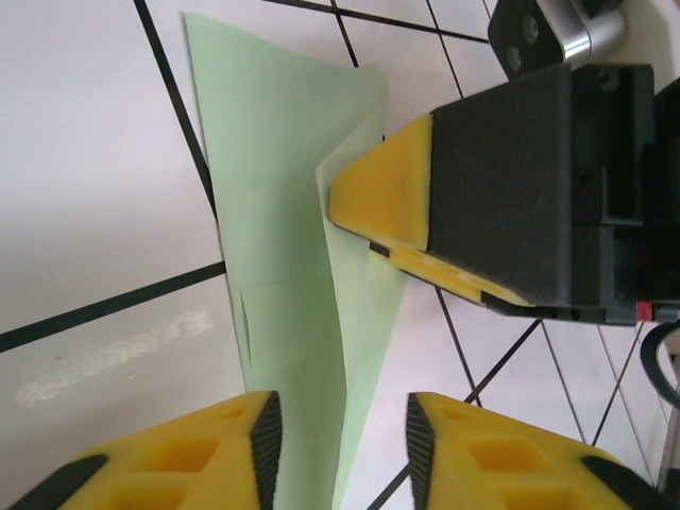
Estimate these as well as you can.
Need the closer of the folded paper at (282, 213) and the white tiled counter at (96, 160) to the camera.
The white tiled counter

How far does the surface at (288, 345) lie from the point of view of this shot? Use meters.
0.14 meters

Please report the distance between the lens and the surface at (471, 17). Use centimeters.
31 centimeters

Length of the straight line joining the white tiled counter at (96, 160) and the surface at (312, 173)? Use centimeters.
8 centimeters

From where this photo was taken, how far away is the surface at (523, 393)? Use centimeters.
24 centimeters

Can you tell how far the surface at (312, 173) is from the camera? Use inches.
7 inches

